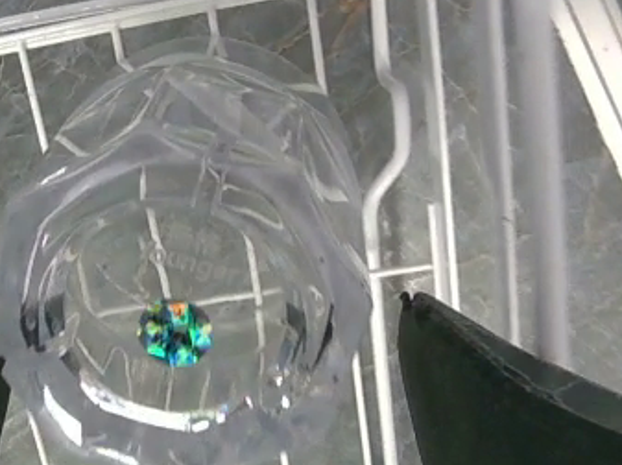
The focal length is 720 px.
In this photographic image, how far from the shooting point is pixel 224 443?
0.13 meters

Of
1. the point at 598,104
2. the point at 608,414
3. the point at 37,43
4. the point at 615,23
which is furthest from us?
the point at 615,23

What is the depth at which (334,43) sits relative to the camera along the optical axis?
9.45 inches

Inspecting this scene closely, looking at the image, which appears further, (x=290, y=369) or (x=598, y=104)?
(x=598, y=104)

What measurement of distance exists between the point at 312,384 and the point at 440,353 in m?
0.02

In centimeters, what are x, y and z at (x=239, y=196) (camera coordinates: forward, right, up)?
(12.3, -1.3, 0.6)

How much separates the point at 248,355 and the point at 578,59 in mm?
172

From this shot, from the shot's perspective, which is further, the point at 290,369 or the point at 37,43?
the point at 37,43

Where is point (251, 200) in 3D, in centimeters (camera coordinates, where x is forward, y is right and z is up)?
(12.3, -1.0, 0.6)

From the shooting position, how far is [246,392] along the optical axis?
0.427ft

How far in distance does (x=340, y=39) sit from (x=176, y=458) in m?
0.15

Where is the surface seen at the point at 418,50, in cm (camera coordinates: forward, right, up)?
(24.3, 3.4, 5.9)

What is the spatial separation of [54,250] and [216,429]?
44 millimetres

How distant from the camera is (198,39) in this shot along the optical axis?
0.776 ft

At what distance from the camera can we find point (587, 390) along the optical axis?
4.01 inches

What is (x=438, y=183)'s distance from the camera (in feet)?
0.84

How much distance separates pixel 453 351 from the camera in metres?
0.12

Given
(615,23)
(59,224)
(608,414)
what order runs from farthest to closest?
(615,23)
(59,224)
(608,414)

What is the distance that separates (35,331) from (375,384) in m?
0.18

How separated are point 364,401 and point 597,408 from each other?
0.625ft

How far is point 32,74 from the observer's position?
23.6 centimetres

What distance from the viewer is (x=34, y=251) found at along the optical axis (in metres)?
0.12
